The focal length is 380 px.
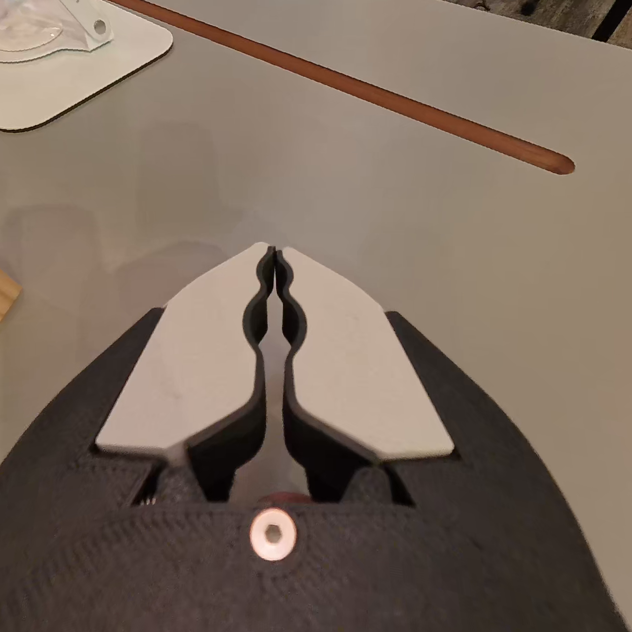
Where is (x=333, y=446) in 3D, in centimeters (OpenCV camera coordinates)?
(0.2, 2.3, 7.2)

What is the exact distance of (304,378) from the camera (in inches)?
3.16

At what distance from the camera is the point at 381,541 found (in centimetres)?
5.5

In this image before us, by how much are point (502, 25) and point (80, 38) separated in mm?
367

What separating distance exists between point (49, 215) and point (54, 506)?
0.214 metres

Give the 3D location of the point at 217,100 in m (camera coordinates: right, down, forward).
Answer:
(-0.076, -0.164, 0.262)

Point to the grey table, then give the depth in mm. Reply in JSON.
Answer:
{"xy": [432, 259], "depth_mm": 211}

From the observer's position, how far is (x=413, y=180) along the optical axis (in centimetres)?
23.6

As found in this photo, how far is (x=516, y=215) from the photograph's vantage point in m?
0.228

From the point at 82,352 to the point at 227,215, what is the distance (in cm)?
10.7

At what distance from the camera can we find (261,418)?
3.08 inches

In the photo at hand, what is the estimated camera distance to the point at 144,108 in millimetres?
254

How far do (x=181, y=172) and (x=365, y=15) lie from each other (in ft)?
0.812

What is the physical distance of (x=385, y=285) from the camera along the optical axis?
0.662 feet

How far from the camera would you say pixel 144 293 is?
0.622 feet
